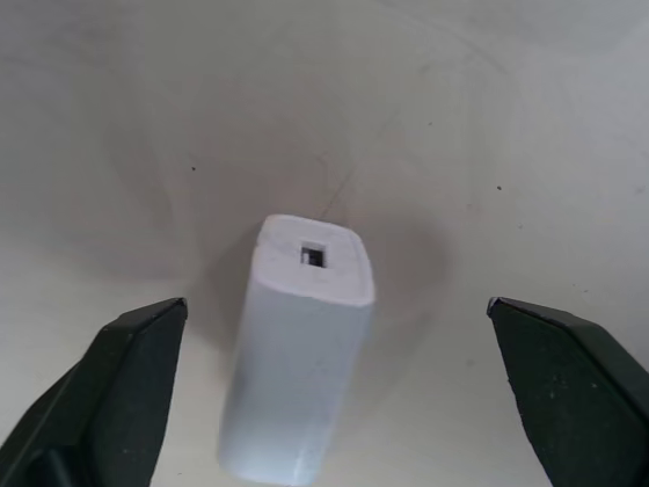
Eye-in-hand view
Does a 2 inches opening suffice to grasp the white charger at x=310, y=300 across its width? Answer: Yes.
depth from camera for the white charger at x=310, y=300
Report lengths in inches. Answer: About 3.2 inches.
